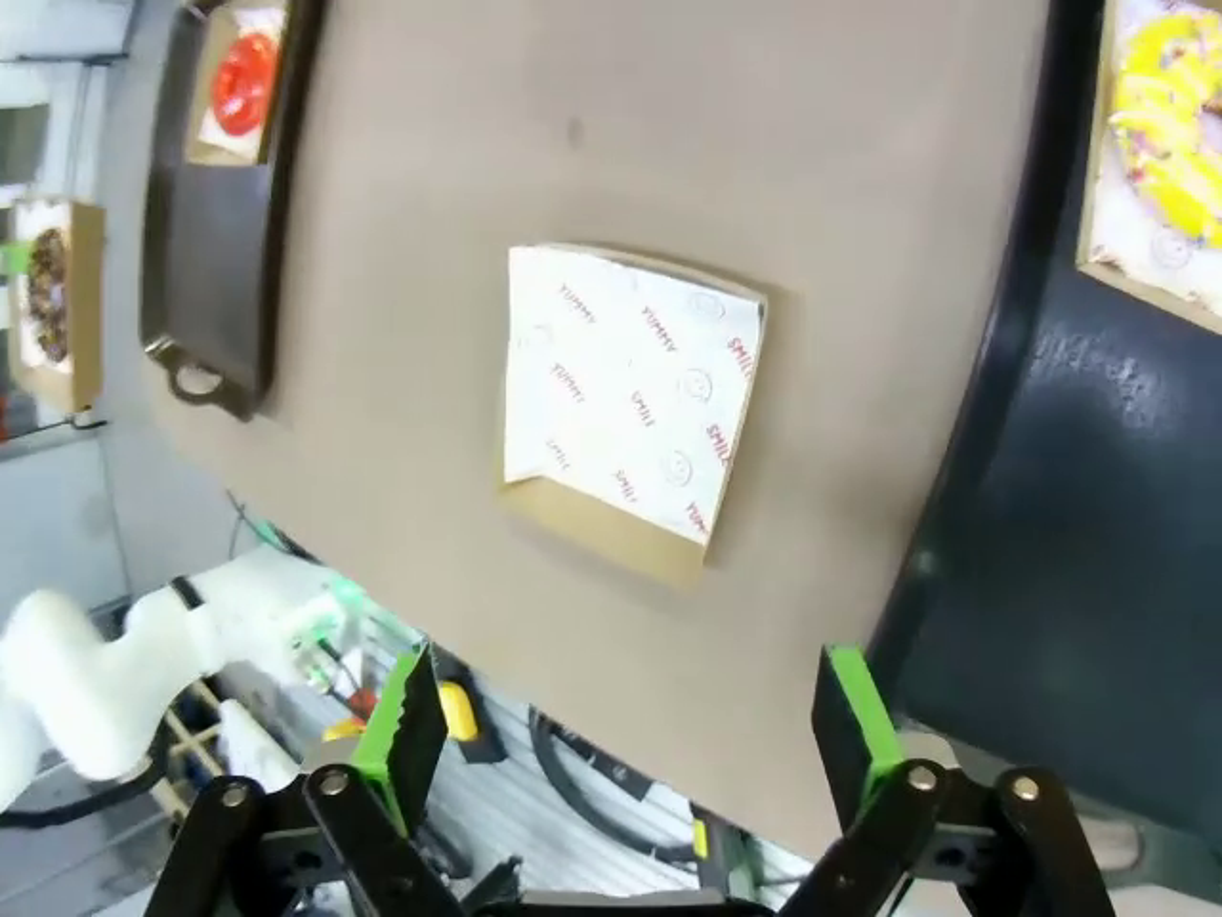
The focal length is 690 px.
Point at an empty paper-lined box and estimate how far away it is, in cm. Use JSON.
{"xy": [631, 402], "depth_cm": 34.3}
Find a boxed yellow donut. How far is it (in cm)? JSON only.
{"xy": [1165, 115], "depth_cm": 16.3}
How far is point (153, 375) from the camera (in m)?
0.676
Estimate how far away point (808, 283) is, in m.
0.290
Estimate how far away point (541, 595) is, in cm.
41.2
